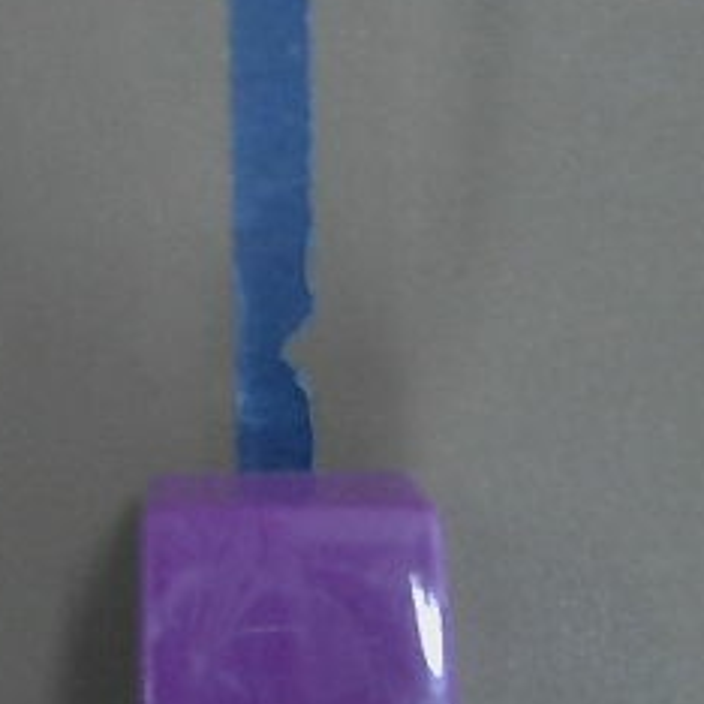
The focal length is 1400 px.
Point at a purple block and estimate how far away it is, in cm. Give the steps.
Position in the image: (299, 687)
Edges: (145, 697), (452, 697)
Apparent size = 452 - 145 = 307 px
Actual size: about 3.1 cm
Depth = focal length * actual size / apparent size = 1400 * 3.1 / 307 = 14.1 cm
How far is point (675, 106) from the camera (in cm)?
17.1
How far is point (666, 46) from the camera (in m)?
0.17
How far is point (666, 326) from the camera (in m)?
0.17
